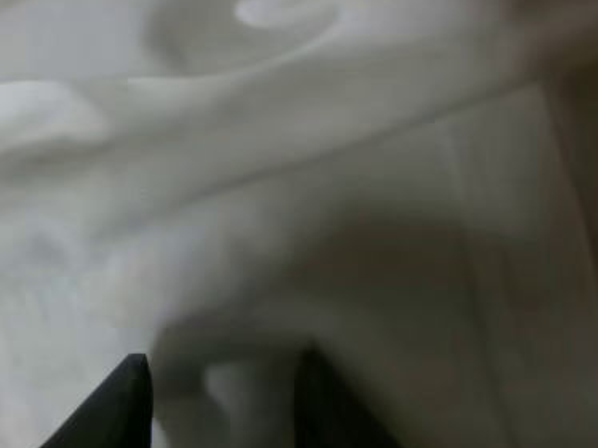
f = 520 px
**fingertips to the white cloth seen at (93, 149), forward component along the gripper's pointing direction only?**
About 1.5 inches along the axis.

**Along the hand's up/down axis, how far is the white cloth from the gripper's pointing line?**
1.4 inches up in the wrist view.

